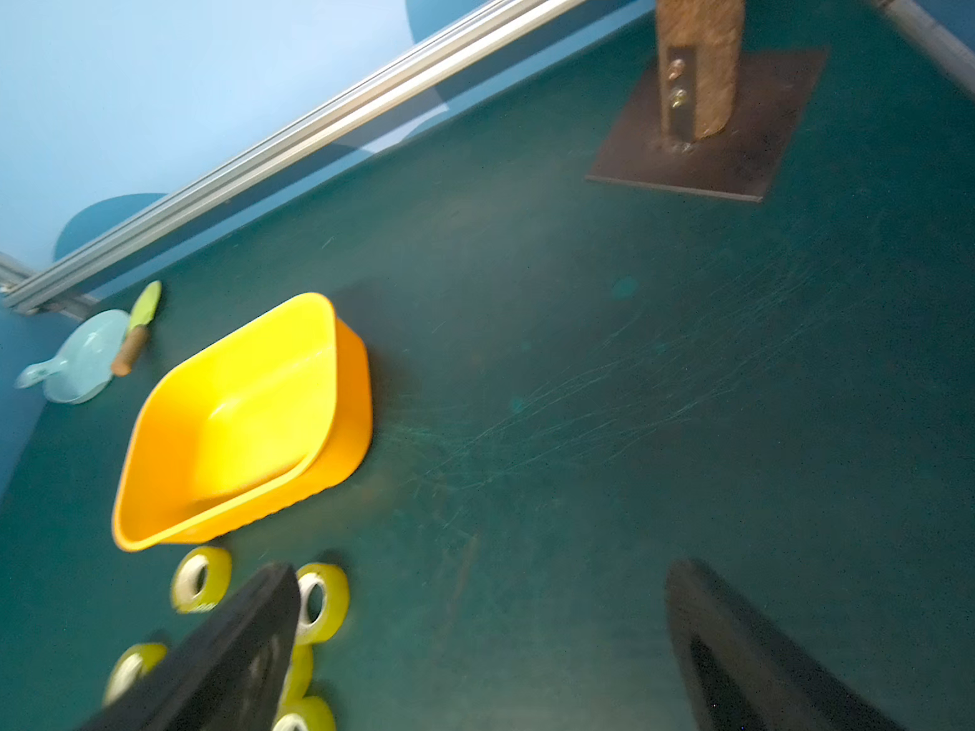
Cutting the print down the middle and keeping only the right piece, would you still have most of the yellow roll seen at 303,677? no
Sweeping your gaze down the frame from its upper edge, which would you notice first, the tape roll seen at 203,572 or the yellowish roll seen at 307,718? the tape roll
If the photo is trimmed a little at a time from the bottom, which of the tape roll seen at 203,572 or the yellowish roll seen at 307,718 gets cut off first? the yellowish roll
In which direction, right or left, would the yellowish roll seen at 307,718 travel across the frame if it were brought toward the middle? right
